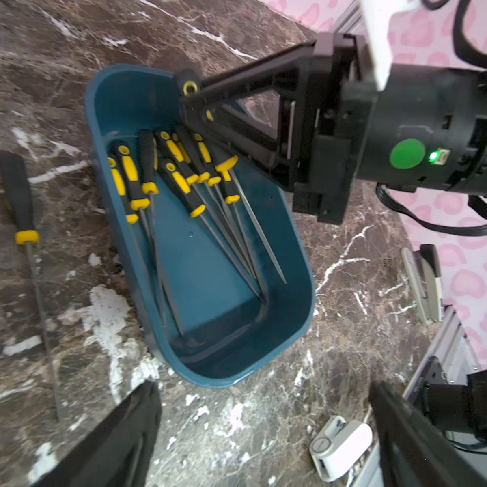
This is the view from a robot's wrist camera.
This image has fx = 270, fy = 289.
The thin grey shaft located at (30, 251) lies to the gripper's left.
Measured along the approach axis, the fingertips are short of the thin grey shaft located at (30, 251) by 107 mm.
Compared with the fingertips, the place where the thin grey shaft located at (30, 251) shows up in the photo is higher.
